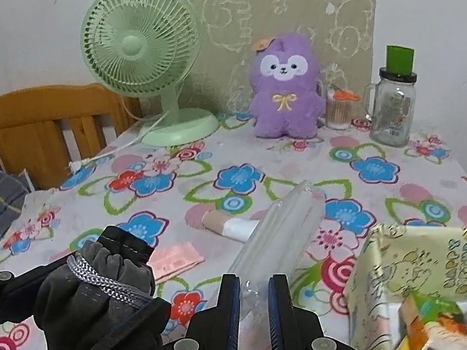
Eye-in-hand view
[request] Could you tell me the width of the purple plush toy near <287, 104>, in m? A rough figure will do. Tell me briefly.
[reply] About 0.13 meters.
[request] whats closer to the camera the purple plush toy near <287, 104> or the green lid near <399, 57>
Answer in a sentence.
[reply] The green lid is nearer.
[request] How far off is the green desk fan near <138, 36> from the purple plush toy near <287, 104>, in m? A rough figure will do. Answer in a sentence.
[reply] I get 0.29 meters.
